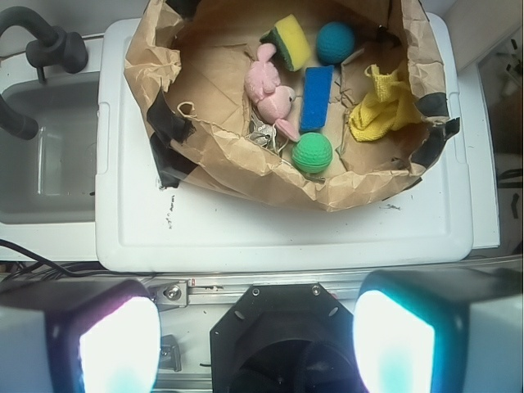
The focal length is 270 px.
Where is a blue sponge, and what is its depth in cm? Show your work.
Pixel: (317, 86)
Endpoints: (303, 97), (329, 100)
Apparent size = sqrt((329 - 303)^2 + (100 - 97)^2) = 26 px
Actual size ≈ 2.8 cm
Distance from the camera = focal length * actual size / apparent size = 270 * 2.8 / 26 = 29.1 cm
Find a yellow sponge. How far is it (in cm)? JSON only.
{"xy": [288, 37], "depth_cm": 25.9}
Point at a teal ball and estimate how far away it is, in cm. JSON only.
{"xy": [336, 38], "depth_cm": 27.6}
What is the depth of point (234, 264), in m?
0.28
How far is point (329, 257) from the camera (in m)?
0.29
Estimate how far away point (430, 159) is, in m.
0.20
